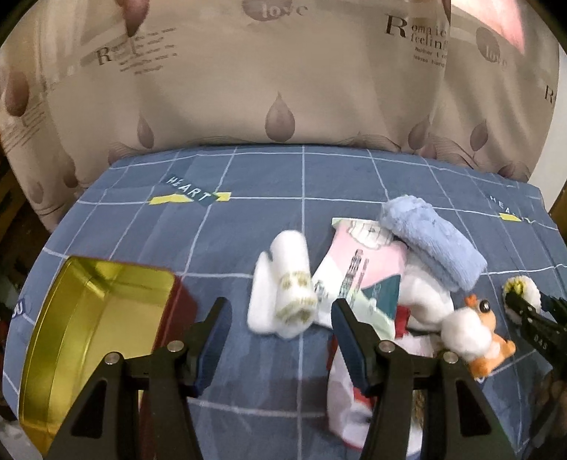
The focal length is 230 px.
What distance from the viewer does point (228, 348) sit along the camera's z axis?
165 millimetres

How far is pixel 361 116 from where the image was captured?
0.352m

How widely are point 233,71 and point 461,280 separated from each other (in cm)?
40.3

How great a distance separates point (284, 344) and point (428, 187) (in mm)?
332

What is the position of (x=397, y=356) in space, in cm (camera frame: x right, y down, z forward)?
(4.1, 4.5, 6.5)

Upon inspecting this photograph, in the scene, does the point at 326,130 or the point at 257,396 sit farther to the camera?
the point at 326,130

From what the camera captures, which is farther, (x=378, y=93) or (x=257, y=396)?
(x=378, y=93)

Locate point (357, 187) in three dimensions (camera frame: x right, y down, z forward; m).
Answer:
(0.108, -0.062, 0.315)

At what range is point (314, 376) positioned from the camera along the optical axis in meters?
0.147

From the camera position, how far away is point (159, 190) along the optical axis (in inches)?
12.90

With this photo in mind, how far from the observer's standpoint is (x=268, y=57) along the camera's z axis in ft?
0.927

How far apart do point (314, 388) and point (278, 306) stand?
7.4 centimetres

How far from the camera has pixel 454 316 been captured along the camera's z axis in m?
0.122

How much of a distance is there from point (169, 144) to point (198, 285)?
33.7 cm

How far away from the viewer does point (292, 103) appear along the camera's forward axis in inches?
13.44

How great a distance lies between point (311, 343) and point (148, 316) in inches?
6.15

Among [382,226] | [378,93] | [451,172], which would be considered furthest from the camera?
[451,172]

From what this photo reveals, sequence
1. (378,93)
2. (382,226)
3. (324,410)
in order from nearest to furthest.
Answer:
1. (324,410)
2. (382,226)
3. (378,93)

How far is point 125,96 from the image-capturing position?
312 mm

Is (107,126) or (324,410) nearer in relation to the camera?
(324,410)

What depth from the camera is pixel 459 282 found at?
13.8 cm

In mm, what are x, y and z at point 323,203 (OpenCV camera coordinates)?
(52, -34, 290)

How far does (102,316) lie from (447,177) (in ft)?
1.888
